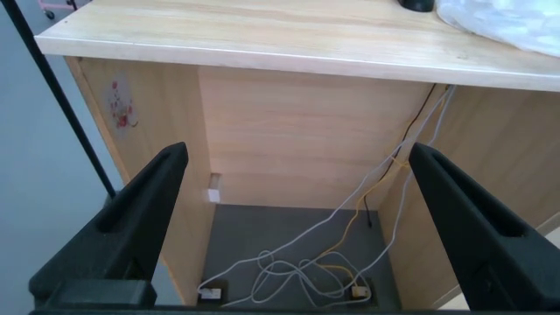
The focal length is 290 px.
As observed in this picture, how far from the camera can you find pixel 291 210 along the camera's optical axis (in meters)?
1.242

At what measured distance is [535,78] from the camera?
30.7 centimetres

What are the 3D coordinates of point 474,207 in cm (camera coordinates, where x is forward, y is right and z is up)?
(9.2, 6.3, -1.3)

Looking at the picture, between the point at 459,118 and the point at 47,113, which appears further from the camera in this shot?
the point at 47,113

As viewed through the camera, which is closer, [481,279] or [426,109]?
[481,279]

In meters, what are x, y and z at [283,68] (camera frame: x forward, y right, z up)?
(0.295, 0.005, 0.101)

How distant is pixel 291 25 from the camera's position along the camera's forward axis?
343 mm

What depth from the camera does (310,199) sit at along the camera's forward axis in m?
1.224

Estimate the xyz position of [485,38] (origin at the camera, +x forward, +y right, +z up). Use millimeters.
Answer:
(367, 269, 167)

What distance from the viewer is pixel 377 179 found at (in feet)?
3.690

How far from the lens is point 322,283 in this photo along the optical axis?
107.5cm

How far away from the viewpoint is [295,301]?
1037 millimetres

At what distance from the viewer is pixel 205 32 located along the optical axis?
1.023ft

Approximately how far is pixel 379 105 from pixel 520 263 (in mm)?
877

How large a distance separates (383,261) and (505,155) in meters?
0.657

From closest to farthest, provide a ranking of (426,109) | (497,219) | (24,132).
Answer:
1. (497,219)
2. (426,109)
3. (24,132)

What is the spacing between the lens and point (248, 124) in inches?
36.94

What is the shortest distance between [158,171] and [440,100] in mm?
902

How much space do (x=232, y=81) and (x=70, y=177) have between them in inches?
38.02

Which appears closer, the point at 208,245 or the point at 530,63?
the point at 530,63

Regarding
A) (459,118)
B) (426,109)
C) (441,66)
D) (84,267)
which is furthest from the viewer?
(426,109)

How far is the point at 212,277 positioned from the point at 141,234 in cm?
105.6

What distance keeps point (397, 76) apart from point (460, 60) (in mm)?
81
